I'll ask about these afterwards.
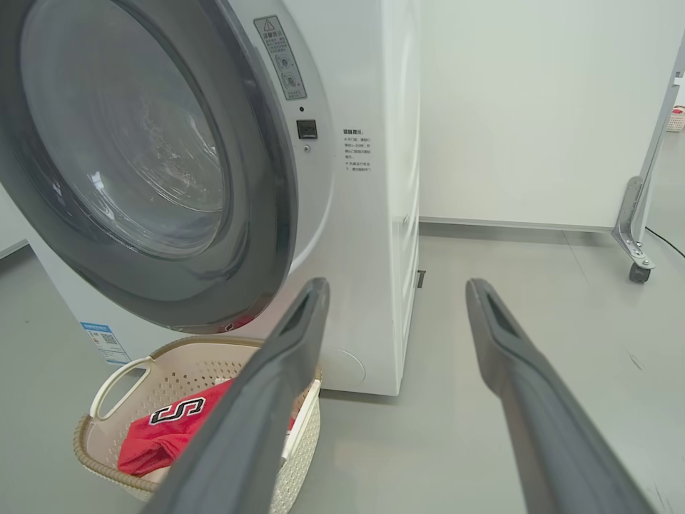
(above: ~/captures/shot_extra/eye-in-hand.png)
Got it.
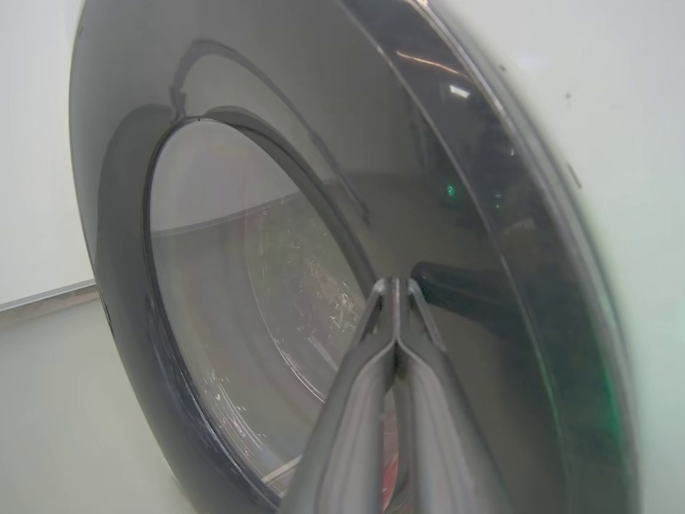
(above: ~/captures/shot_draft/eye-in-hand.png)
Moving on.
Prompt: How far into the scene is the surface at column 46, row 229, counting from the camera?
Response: 41.7 inches

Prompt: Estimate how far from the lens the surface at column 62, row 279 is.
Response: 44.6 inches

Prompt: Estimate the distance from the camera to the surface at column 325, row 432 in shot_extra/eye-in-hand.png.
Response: 22.9 inches

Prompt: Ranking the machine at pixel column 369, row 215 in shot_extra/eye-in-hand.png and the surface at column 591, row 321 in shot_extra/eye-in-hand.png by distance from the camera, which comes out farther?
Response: The surface at column 591, row 321 in shot_extra/eye-in-hand.png

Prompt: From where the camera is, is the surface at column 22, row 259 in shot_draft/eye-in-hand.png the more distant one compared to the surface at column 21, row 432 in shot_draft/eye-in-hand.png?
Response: Yes

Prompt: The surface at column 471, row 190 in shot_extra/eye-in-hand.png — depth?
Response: 39.2 inches

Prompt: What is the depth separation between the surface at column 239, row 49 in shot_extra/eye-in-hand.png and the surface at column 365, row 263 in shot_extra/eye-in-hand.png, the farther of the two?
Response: 7.4 inches

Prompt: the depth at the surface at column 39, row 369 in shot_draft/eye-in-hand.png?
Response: 34.3 inches

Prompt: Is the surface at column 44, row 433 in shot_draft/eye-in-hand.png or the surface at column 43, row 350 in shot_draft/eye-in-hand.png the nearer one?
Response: The surface at column 44, row 433 in shot_draft/eye-in-hand.png

